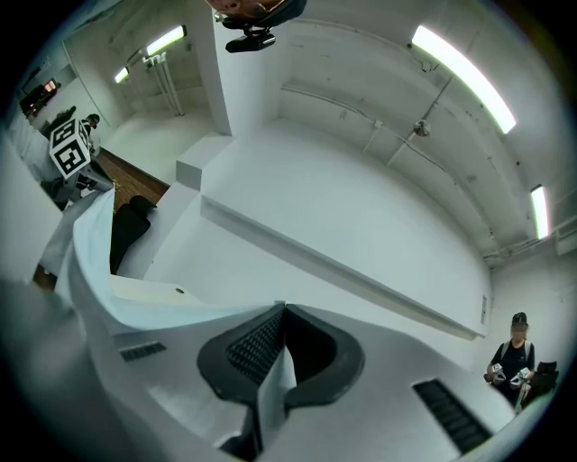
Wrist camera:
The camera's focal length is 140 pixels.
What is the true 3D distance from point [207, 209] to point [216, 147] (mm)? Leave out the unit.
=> 615
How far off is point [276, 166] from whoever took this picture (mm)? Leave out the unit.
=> 1276
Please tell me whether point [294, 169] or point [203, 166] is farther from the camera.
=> point [294, 169]
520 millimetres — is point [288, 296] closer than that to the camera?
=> No
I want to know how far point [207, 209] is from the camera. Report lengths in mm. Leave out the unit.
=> 1224
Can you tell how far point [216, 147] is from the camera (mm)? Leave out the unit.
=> 1092
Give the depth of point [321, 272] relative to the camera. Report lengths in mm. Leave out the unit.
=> 1115
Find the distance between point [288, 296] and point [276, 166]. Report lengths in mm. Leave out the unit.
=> 1203
